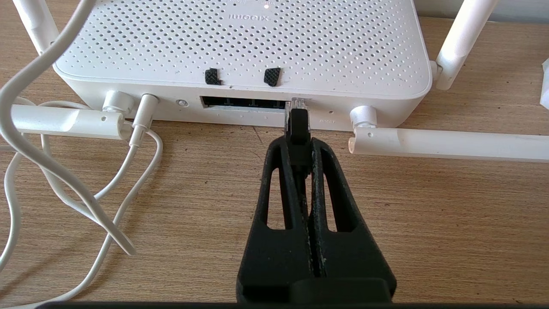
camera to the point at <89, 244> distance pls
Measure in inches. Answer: 5.3 inches.
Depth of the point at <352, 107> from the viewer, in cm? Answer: 14.3 centimetres.
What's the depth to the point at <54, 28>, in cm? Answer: 15.5 centimetres.
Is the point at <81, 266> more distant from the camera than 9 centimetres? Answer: Yes.
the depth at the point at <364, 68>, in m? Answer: 0.140 metres.
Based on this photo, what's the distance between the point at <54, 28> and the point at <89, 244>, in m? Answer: 0.121 metres.
